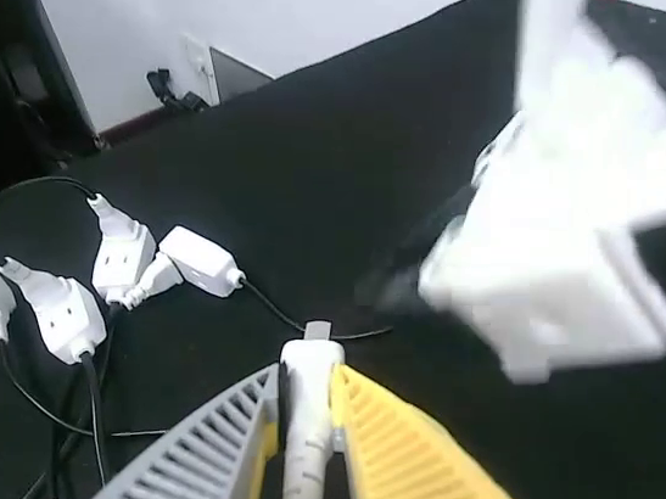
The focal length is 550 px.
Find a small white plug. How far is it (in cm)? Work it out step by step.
Position in the image: (203, 262)
Opposite edges: (162, 241), (240, 283)
Size in pixels = √((240 - 162)² + (283 - 241)²) = 89 px
Real size ≈ 5.9 cm
Depth = focal length × real size / size in pixels = 550 × 5.9 / 89 = 36.5 cm
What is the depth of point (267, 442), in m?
0.116
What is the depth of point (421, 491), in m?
0.089
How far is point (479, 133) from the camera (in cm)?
45.8
